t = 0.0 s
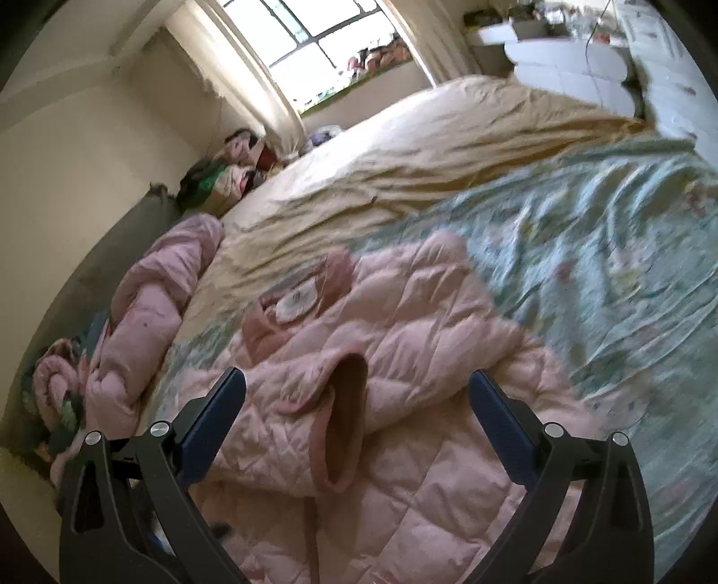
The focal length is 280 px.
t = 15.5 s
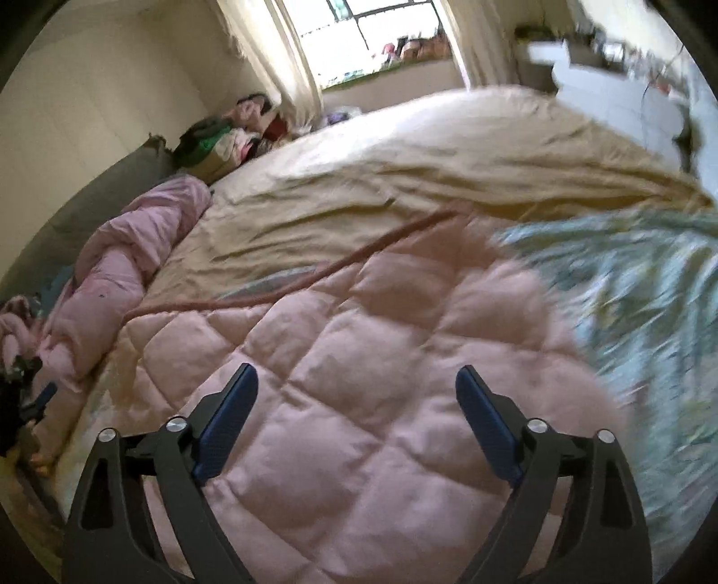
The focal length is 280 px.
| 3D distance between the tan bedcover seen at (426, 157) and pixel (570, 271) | 406 millimetres |
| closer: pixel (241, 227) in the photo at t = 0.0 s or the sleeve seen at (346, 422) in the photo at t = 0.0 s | the sleeve seen at (346, 422) in the photo at t = 0.0 s |
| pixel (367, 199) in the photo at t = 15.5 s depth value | 477 millimetres |
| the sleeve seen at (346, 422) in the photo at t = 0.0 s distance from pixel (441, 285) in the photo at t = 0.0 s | 169 millimetres |
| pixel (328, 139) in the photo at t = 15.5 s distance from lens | 1022 millimetres |
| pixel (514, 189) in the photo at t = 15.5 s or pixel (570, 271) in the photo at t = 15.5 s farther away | pixel (514, 189) in the photo at t = 15.5 s |
